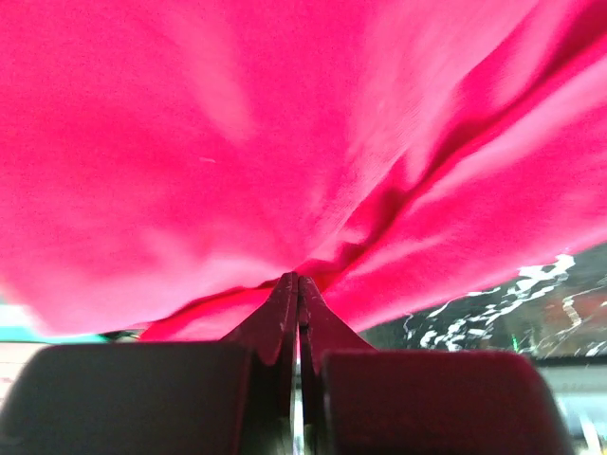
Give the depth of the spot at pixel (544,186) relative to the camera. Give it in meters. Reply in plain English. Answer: The spot at pixel (544,186) sits 0.118 meters from the camera.
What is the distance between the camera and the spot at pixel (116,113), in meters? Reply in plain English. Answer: From the lens, the spot at pixel (116,113) is about 0.103 meters away.
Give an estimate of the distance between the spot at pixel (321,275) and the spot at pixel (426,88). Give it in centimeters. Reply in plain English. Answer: As the crow flies, the spot at pixel (321,275) to the spot at pixel (426,88) is 9.5 centimeters.
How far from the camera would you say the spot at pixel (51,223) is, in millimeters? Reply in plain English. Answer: Relative to the camera, the spot at pixel (51,223) sits at a depth of 121 millimeters.
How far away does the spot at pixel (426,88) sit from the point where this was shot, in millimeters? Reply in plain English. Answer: The spot at pixel (426,88) is at a depth of 99 millimeters.
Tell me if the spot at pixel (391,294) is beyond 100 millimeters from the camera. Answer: Yes
